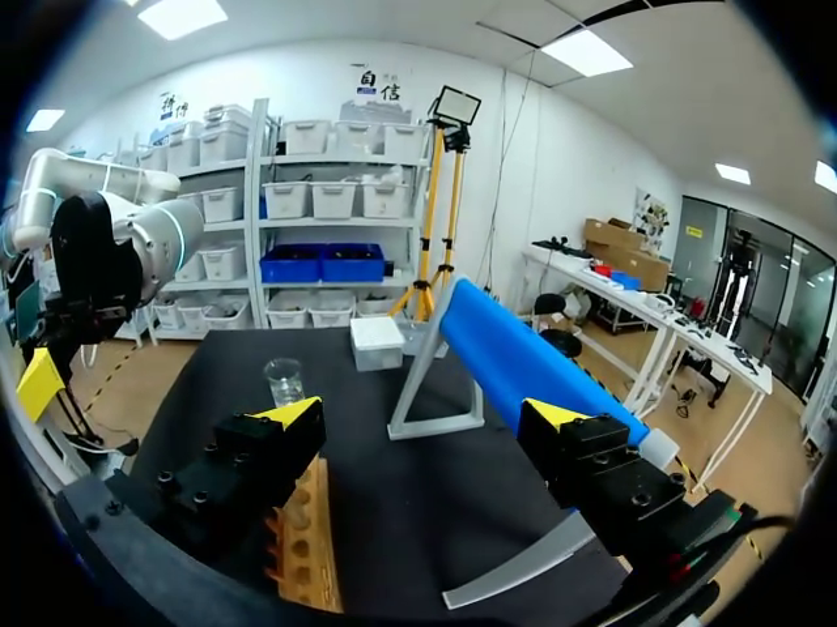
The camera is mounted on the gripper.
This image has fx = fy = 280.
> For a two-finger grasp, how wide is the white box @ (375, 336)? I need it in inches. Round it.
roughly 4 in
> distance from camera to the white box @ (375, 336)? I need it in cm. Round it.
58 cm from the camera.
